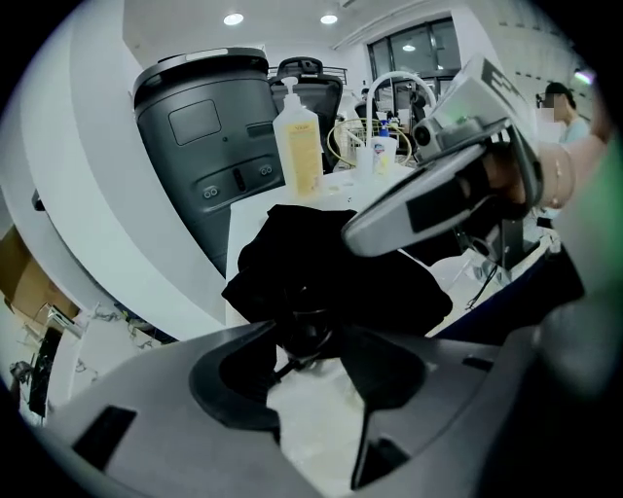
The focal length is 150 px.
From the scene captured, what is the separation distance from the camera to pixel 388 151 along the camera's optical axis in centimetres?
38.7

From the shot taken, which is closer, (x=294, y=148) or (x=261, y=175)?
(x=294, y=148)

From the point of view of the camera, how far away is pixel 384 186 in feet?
1.404

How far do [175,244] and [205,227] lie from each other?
181mm

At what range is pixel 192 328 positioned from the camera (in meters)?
0.378

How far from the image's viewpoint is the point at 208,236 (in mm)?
518

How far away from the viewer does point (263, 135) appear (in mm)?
466

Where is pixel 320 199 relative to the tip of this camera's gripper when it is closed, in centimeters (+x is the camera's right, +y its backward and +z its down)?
(2.0, -29.4, -19.2)

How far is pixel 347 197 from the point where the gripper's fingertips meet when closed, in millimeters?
369

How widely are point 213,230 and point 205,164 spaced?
0.808 feet

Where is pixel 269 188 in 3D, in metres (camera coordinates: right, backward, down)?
(-0.177, -0.585, -0.257)

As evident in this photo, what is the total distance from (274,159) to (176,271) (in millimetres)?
532

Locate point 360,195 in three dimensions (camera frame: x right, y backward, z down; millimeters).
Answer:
(145, -402, -154)

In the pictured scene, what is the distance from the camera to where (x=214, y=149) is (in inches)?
15.28

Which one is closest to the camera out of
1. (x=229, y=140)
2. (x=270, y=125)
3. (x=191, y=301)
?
(x=191, y=301)

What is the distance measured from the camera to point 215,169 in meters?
0.424

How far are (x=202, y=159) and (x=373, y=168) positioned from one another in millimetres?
577

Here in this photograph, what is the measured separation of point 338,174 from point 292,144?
25.8 cm

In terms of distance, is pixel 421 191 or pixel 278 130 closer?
pixel 421 191

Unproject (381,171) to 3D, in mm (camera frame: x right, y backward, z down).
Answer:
(240, -441, -264)

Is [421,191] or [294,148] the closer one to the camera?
[421,191]

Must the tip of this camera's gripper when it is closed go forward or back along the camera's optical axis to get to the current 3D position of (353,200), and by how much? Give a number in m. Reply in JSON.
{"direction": "forward", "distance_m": 0.279}

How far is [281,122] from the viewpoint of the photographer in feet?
0.847

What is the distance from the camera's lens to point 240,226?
31.5 cm

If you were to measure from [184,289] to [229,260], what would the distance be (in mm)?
232

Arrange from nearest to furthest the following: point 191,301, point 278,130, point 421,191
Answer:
point 421,191 < point 278,130 < point 191,301

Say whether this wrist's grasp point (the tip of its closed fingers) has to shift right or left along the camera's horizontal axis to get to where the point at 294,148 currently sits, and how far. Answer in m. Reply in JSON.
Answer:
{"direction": "left", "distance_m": 0.046}
